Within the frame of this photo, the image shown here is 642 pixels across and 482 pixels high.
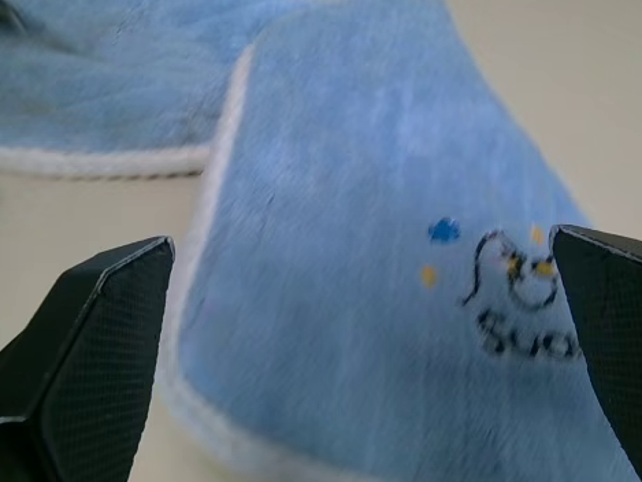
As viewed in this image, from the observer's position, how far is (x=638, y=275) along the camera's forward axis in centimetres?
7.8

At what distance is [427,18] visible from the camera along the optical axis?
0.246m

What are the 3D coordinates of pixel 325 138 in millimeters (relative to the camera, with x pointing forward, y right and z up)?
(203, 1, 39)

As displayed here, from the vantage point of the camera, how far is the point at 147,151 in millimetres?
209

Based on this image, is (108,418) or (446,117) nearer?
(108,418)

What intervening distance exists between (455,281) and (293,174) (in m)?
0.069

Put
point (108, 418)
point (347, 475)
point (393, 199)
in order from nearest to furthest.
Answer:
point (108, 418) → point (347, 475) → point (393, 199)

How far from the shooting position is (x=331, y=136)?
0.204 meters

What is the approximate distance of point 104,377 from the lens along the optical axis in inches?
2.80

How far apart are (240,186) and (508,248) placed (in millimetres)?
94

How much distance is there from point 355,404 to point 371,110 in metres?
0.114

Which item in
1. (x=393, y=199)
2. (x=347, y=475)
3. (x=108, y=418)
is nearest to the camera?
(x=108, y=418)

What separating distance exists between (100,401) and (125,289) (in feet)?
0.054

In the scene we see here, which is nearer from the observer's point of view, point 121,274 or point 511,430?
point 121,274

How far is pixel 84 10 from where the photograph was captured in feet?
0.851

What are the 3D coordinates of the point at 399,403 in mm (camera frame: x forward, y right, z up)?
(148, 21, -43)

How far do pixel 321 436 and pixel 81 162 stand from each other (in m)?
0.139

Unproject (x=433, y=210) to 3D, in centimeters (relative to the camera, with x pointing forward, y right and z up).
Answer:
(18.9, 3.9, 1.1)

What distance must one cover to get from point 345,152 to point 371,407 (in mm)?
95

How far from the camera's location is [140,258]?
86 millimetres

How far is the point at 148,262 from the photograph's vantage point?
89mm

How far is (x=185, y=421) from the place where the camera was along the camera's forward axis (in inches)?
5.85

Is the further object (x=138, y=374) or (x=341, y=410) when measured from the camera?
(x=341, y=410)
